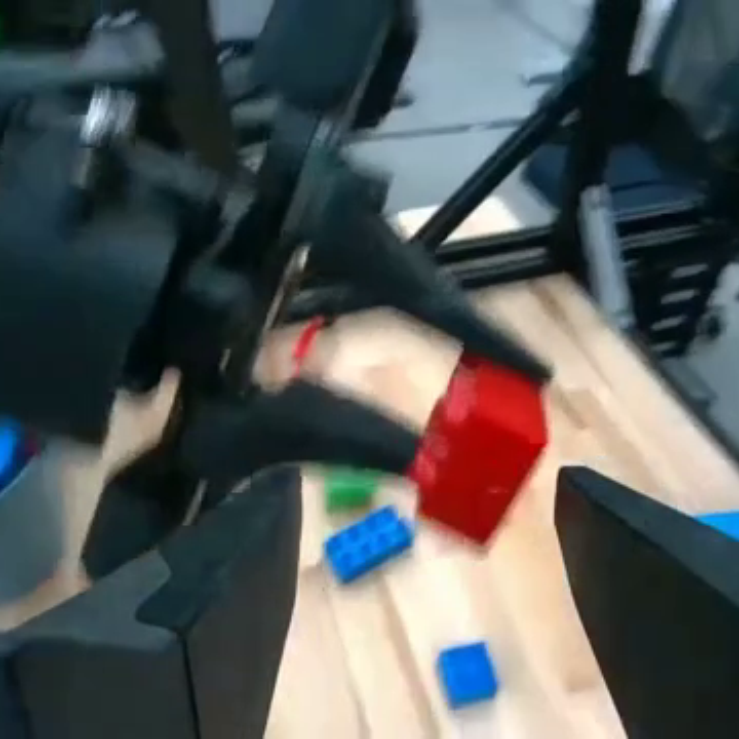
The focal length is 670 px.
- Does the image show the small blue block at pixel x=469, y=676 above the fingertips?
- no
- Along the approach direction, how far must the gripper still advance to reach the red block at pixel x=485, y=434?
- 1.9 inches
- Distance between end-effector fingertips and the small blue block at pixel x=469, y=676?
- 14.2 inches
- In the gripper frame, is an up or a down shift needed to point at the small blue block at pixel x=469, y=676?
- down
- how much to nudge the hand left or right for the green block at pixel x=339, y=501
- left 1.5 inches
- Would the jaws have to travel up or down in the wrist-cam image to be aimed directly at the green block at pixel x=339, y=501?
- down
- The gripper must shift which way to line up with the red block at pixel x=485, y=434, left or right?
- right
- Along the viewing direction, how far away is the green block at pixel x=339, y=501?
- 21.0 inches
